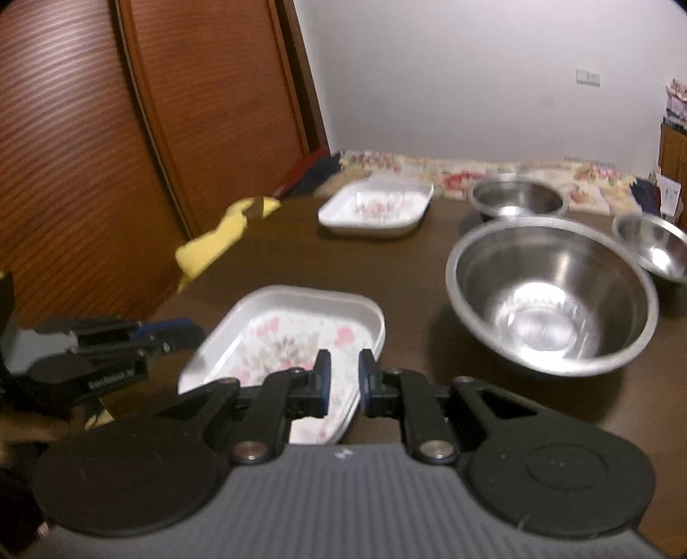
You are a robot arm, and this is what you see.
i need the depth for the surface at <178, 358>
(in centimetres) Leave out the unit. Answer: 29.4
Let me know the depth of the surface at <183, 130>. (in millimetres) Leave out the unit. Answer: 792
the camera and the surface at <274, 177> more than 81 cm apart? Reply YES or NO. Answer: YES
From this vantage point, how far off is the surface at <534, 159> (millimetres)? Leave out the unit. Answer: 1732
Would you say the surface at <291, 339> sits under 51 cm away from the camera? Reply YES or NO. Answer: YES
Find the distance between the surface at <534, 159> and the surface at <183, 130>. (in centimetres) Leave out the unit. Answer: 200.7
